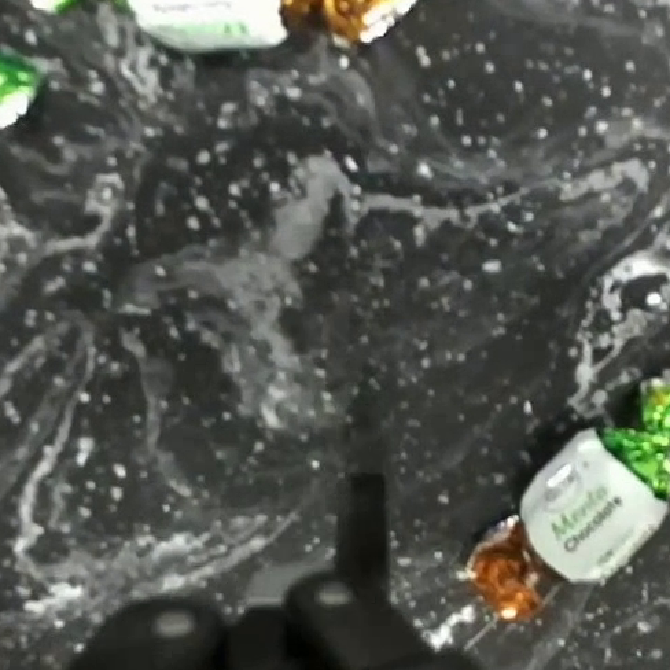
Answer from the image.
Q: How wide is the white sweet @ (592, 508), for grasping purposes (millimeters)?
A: Probably around 21 millimeters.
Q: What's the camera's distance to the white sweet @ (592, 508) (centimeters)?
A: Approximately 16.8 centimeters.
